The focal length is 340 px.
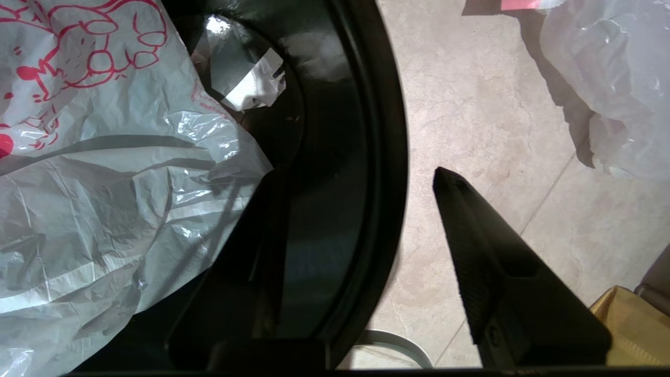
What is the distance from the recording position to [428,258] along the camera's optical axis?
0.431 metres

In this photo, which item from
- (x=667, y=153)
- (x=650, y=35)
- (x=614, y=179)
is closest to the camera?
(x=650, y=35)

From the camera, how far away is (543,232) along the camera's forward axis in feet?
1.436

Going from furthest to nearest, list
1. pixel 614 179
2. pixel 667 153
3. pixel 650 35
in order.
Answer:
pixel 614 179, pixel 667 153, pixel 650 35

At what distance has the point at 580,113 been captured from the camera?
388 mm

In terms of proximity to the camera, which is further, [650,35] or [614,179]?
[614,179]

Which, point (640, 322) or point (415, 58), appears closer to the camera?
point (415, 58)

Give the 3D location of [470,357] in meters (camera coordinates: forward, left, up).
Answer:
(0.490, -0.198, -0.246)

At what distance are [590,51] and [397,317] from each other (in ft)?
1.215

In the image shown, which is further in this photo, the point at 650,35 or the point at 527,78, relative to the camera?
the point at 527,78

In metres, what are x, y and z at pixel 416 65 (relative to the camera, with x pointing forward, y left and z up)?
(0.352, -0.084, 0.132)

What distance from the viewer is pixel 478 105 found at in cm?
37.4

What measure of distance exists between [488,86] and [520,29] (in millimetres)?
63

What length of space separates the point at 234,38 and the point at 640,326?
1.949ft

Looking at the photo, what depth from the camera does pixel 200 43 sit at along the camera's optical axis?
314mm

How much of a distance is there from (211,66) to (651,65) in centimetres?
41.3

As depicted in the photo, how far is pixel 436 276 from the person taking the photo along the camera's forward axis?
0.441 metres

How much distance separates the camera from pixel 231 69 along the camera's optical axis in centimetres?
32.5

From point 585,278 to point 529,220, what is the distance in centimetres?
13.9

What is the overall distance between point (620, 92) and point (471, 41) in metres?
0.149

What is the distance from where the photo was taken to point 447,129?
0.379 meters

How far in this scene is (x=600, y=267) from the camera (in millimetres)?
465

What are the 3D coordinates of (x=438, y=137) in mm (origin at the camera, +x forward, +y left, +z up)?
(381, -116, 61)
